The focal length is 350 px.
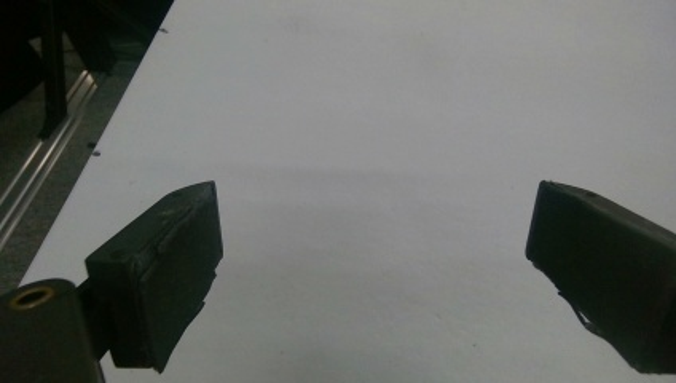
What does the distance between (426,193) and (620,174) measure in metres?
0.13

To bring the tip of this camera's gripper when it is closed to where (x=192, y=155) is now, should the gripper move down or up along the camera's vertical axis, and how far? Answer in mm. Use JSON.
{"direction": "up", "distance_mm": 27}

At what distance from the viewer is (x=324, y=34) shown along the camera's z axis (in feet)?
0.92

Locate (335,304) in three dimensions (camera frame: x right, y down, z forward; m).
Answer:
(-0.001, 0.047, 0.145)

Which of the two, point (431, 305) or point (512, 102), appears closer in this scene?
point (431, 305)

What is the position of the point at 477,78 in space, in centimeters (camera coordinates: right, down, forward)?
(10.6, -8.6, 26.2)

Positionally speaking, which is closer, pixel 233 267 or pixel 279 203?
pixel 233 267

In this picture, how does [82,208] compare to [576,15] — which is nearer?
[82,208]

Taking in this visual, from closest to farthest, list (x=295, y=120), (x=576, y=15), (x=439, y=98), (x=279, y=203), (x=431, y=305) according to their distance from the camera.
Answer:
(x=431, y=305) → (x=279, y=203) → (x=295, y=120) → (x=439, y=98) → (x=576, y=15)

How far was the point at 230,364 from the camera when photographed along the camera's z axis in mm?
127

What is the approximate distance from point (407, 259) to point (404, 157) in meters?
0.07

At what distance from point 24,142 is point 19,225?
292mm

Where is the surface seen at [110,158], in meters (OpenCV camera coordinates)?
(-0.120, -0.017, 0.181)

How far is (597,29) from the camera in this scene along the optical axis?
0.34m

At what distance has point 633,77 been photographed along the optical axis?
0.944ft

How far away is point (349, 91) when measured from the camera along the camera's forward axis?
0.775 feet

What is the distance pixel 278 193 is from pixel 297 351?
0.08 meters

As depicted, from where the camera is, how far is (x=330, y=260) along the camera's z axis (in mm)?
157

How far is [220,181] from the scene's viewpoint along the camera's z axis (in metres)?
0.18

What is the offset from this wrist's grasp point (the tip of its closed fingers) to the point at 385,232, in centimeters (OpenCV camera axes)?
(1.3, 1.2, 5.5)

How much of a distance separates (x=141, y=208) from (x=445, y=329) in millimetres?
148

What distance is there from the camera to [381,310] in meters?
0.14

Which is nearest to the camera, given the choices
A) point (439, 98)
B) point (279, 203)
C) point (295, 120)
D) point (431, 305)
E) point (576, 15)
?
point (431, 305)

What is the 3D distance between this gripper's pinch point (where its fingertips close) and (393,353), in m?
0.06

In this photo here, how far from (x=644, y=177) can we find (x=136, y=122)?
12.10 inches

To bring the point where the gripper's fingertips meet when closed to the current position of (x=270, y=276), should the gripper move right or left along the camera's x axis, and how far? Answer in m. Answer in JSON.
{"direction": "left", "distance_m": 0.039}

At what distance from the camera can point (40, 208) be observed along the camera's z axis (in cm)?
87.6
